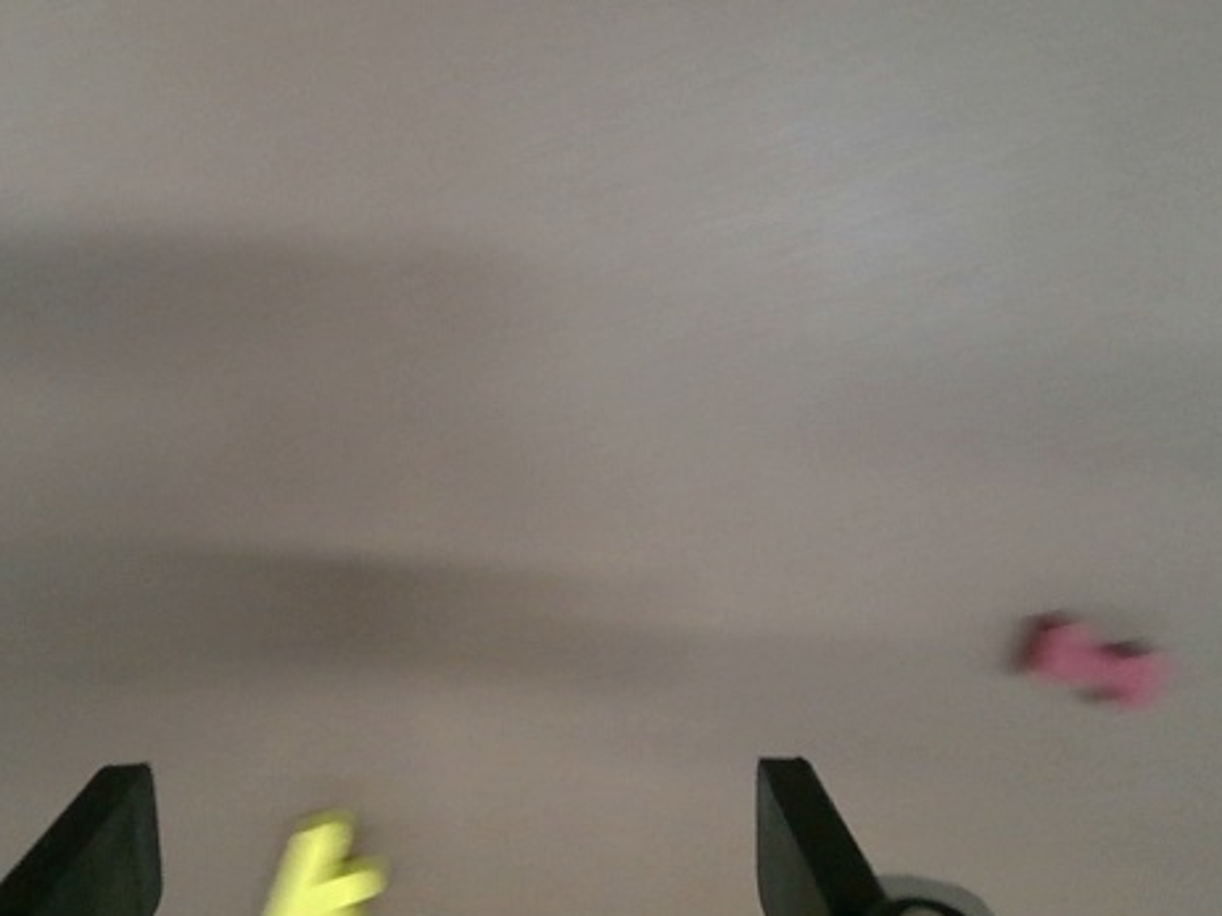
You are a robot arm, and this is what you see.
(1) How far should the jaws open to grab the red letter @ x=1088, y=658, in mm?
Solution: 18mm
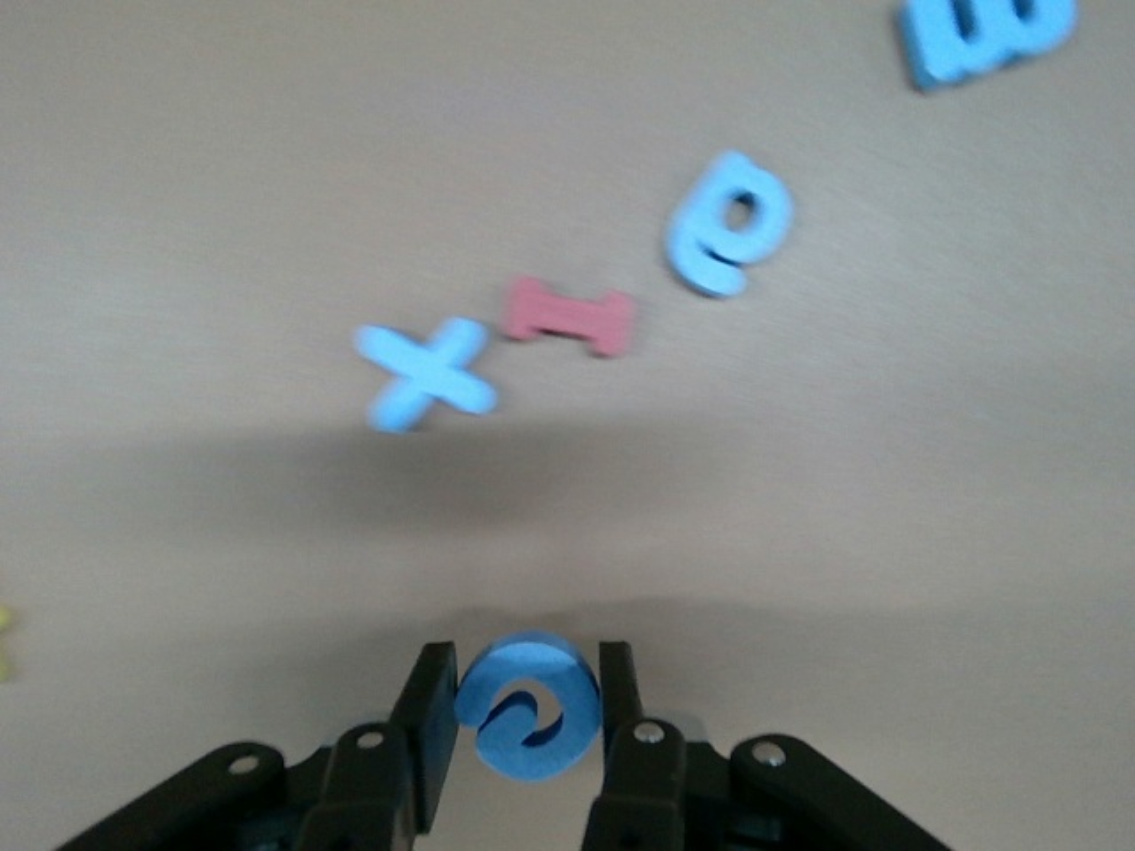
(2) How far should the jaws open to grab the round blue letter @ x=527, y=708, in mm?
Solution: 30mm
